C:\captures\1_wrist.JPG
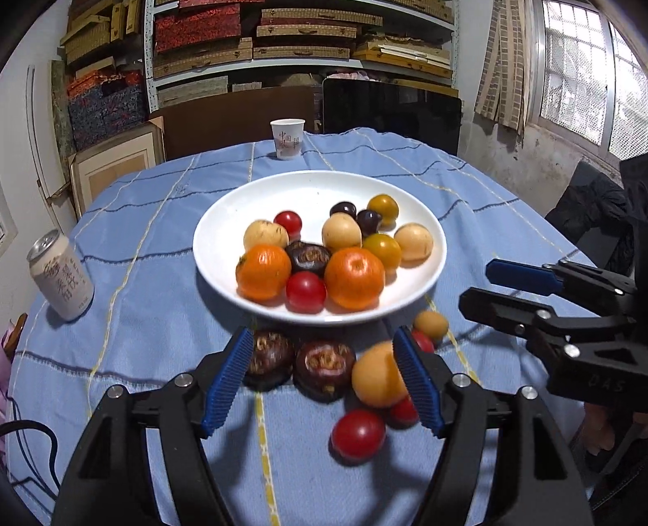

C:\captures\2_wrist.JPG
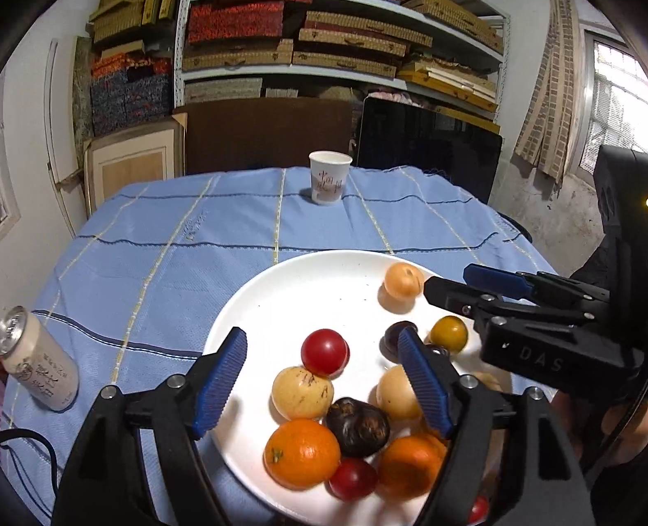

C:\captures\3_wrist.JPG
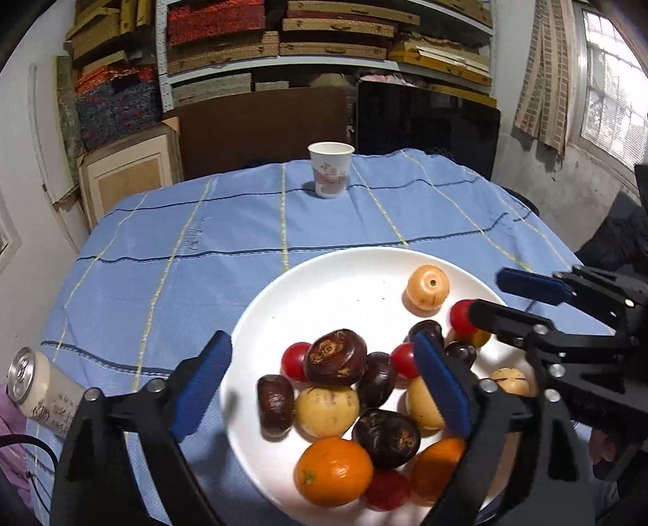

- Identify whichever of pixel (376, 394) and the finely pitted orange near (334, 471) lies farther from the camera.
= pixel (376, 394)
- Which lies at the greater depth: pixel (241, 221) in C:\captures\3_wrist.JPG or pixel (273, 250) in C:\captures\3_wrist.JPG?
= pixel (241, 221) in C:\captures\3_wrist.JPG
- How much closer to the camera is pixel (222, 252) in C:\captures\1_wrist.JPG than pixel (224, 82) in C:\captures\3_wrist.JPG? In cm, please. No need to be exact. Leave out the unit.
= 67
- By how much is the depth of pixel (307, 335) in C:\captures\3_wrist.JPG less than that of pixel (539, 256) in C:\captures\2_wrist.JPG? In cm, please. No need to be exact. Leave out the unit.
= 15
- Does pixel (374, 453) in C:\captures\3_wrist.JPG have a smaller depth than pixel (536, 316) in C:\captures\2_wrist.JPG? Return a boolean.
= false
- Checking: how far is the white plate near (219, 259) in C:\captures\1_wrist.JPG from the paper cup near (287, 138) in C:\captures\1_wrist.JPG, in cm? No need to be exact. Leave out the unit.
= 35
